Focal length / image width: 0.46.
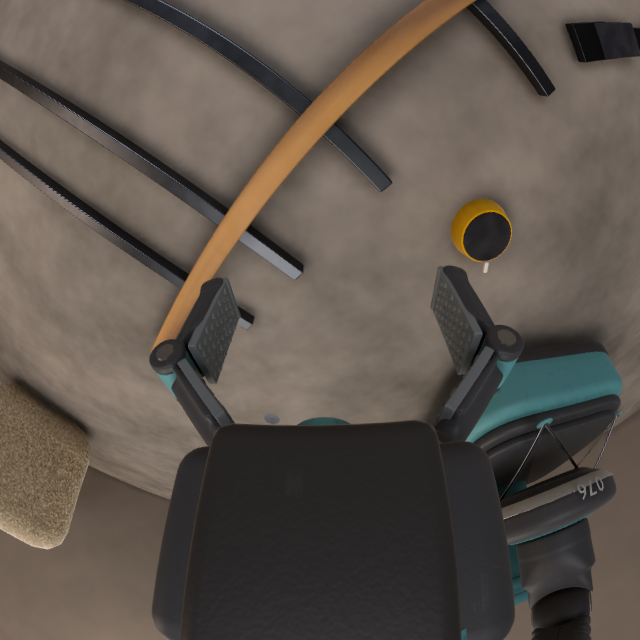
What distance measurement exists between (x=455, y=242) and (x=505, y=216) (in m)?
0.07

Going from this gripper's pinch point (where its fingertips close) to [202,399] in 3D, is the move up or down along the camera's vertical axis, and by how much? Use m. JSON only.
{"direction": "down", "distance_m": 0.038}

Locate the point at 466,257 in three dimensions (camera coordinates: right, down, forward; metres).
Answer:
(0.192, -0.082, 0.344)

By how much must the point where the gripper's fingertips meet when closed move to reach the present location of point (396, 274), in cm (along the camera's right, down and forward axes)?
(9.3, -4.5, 23.3)

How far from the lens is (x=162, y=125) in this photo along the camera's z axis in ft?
0.78

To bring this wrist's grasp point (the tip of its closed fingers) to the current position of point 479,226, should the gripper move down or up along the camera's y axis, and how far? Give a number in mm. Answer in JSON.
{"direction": "up", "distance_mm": 93}

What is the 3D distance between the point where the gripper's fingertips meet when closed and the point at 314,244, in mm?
222

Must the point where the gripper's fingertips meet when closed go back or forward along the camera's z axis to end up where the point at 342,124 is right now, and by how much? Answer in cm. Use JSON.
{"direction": "forward", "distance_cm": 11.0}

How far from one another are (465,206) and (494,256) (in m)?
0.07

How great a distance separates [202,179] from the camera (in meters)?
0.28

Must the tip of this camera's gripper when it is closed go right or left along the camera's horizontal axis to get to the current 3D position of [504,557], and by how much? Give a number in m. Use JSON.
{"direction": "right", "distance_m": 0.027}

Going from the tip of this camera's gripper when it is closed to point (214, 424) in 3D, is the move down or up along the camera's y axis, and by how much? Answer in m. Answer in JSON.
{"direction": "down", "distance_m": 0.045}

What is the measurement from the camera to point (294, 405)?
596mm

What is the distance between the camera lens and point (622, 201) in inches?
9.57

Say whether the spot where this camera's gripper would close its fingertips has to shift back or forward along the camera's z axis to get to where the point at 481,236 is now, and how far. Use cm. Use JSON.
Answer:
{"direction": "forward", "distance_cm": 15.9}

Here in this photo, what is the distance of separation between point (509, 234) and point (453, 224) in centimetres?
7.2

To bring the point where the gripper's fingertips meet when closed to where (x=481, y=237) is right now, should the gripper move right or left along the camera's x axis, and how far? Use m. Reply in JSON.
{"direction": "right", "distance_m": 0.182}

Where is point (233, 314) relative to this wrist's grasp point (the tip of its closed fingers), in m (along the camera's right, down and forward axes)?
(-0.048, 0.011, 0.000)

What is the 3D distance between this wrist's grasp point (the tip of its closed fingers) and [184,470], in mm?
102

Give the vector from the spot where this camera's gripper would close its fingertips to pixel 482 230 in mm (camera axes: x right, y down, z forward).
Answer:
(181, -89, 154)
